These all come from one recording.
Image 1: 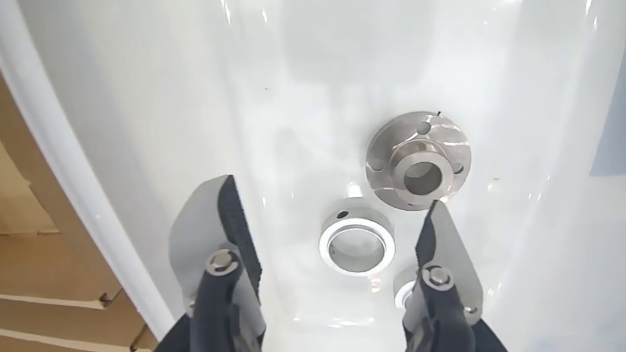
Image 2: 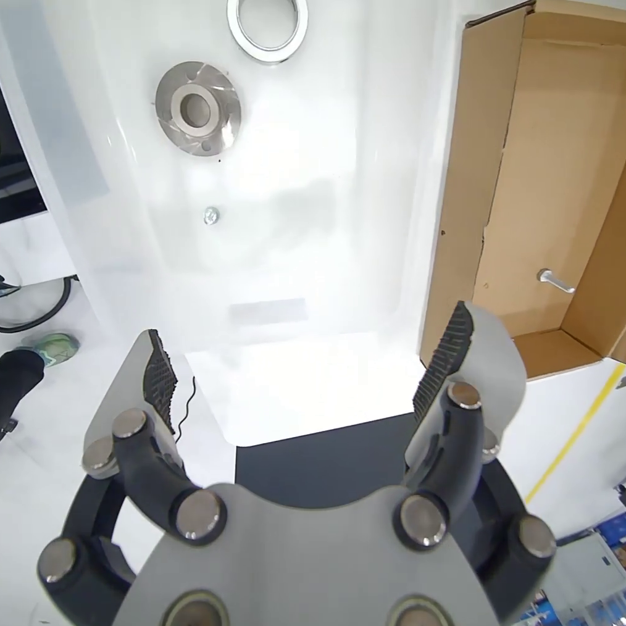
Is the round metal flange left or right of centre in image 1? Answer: Right.
